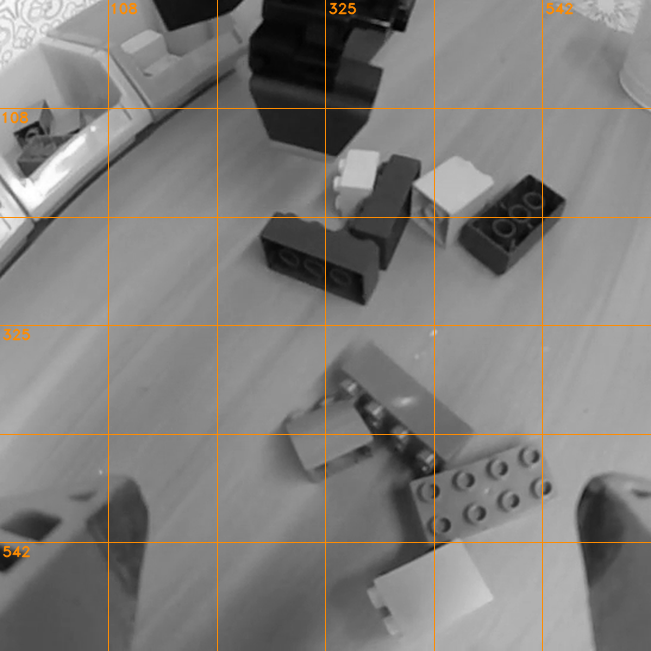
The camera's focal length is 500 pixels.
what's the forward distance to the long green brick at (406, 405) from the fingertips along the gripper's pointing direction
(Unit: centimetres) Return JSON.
{"result_cm": 10.2}

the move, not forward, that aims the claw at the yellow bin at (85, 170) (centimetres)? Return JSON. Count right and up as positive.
{"right_cm": -19.1, "up_cm": 0.4}

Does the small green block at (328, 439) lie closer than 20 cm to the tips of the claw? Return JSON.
{"result": true}

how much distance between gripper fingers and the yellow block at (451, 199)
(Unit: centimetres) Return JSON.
{"result_cm": 21.4}

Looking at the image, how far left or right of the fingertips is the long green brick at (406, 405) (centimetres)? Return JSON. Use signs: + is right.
{"right_cm": 2.3}

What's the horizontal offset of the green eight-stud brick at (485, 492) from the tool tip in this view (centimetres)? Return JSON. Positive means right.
{"right_cm": 5.7}

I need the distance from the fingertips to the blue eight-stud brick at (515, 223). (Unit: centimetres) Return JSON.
{"result_cm": 22.5}

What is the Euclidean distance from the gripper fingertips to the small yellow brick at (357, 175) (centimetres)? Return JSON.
{"result_cm": 22.5}

